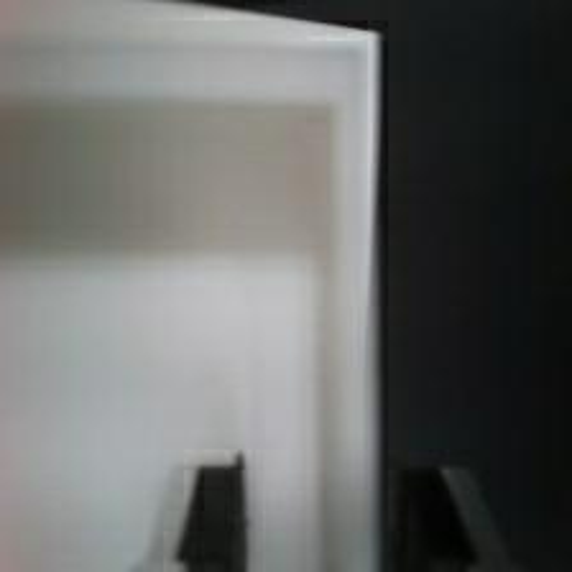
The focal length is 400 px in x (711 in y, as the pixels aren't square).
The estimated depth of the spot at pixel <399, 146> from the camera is 17.8cm.
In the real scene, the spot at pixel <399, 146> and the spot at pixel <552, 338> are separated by 9.2cm, point to point.
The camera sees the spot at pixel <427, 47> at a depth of 17.6cm.
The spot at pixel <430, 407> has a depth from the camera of 18.9cm.
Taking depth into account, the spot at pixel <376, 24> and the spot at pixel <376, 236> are 5.1cm apart.
